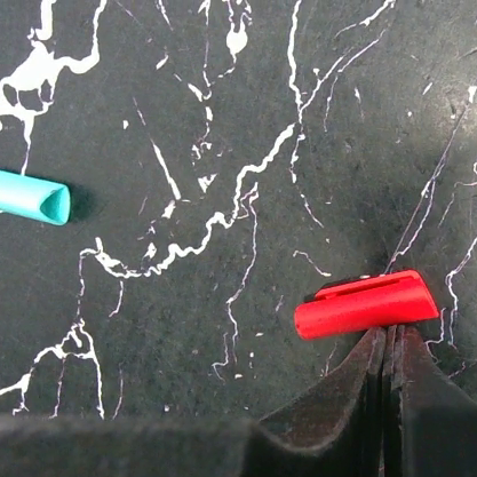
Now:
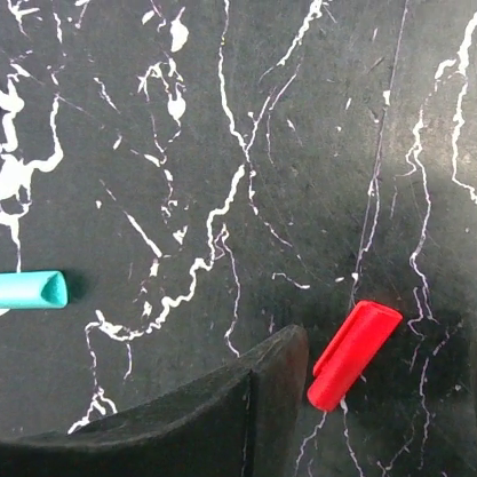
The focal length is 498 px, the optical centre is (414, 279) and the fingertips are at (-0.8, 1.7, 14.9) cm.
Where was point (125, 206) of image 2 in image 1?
[153, 134]
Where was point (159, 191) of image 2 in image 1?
[194, 128]
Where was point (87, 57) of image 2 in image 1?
out of view
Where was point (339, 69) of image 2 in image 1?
[427, 47]
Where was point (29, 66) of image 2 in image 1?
out of view
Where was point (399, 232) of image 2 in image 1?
[443, 245]
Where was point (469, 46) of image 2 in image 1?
out of view
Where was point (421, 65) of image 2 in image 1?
out of view
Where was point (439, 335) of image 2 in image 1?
[455, 364]
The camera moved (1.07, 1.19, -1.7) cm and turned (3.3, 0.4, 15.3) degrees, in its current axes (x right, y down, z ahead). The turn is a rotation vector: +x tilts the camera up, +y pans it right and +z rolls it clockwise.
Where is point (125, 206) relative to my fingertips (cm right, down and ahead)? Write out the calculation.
Same point in image 1: (153, 134)
Lens distortion: small
With the camera's turn undone = (153, 134) rotated by (-3.3, -0.4, -15.3) degrees = (126, 237)
Shift in y = 237 - 206 = 31 px
Pixels from centre = 237 - 279 = -42 px
Depth = (focal length · move down - pixels from centre · move ahead) / shift = (498 · 1.19 - (-42) · (-1.7)) / 31 = (592.62 - 71.4) / 31 = 521.22 / 31 = 16.8 cm
Right of the camera ≈ -9.9 cm
Down from the camera ≈ -2.5 cm
Offset = (right, down, depth) - fingertips = (-9.9, -2.5, 16.8) - (-0.8, 1.7, 14.9) = (-9.1, -4.2, 1.9) cm
Between the fingers? no
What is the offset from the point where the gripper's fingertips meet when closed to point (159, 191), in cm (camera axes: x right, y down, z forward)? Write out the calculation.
Same point in image 1: (194, 128)
Lens distortion: small
With the camera's turn undone = (194, 128) rotated by (-3.3, -0.4, -15.3) degrees = (165, 221)
Shift in y = 221 - 191 = 30 px
Pixels from centre = 221 - 279 = -58 px
Depth = (focal length · move down - pixels from centre · move ahead) / shift = (498 · 1.19 - (-58) · (-1.7)) / 30 = (592.62 - 98.6) / 30 = 494.02 / 30 = 16.5 cm
Right of the camera = (x - centre x) · depth / focal length = (159 - 414) · 16.5 / 498 = -8.4 cm
Down from the camera = (y - centre y) · depth / focal length = (191 - 279) · 16.5 / 498 = -2.9 cm
Offset = (right, down, depth) - fingertips = (-8.4, -2.9, 16.5) - (-0.8, 1.7, 14.9) = (-7.6, -4.6, 1.6) cm
Between the fingers? no
